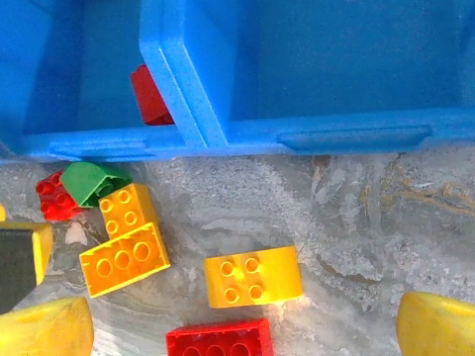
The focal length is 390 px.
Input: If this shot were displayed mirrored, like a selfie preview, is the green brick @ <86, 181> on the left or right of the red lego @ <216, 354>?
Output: right
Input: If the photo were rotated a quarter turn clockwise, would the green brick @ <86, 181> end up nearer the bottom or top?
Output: top
